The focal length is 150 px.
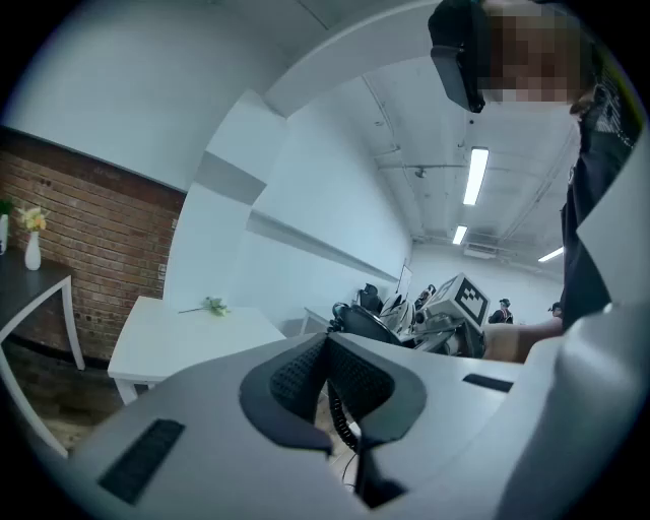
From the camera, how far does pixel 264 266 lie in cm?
131.5

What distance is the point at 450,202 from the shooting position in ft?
8.92

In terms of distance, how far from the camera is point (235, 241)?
3.022ft

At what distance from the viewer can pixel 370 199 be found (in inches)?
87.30

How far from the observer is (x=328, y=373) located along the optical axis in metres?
0.10

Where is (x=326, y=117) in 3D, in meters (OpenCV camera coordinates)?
(0.022, -1.511, 1.275)

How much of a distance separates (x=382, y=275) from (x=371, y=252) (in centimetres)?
119.3

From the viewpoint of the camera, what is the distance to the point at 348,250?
6.554ft

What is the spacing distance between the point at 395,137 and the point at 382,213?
1.29 meters

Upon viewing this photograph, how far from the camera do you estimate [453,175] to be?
202.8 cm

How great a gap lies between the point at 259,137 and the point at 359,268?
2.29 metres

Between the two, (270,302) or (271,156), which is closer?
(271,156)

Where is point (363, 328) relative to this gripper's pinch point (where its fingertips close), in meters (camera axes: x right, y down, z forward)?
(0.038, 0.029, 0.063)

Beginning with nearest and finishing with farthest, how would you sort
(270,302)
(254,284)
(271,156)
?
(271,156)
(254,284)
(270,302)

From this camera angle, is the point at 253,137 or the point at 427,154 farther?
the point at 427,154

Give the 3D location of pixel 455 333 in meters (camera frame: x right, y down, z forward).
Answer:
(0.163, 0.091, 0.146)

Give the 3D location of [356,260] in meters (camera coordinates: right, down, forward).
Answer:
(0.537, 0.004, 2.504)

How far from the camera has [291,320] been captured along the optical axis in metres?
1.68

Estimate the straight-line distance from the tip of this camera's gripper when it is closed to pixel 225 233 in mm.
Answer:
1010

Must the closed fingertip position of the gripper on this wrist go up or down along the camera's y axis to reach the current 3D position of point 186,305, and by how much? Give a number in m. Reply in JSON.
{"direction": "down", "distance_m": 0.220}

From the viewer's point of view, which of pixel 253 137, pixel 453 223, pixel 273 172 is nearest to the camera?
pixel 253 137

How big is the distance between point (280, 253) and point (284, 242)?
0.11 metres

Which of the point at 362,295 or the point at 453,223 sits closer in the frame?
the point at 362,295

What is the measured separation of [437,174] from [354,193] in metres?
1.79

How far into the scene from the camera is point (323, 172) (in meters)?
1.42

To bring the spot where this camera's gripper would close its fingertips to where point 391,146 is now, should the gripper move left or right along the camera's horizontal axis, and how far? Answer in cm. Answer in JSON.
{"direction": "right", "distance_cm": 92.5}

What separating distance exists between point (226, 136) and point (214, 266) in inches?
30.12
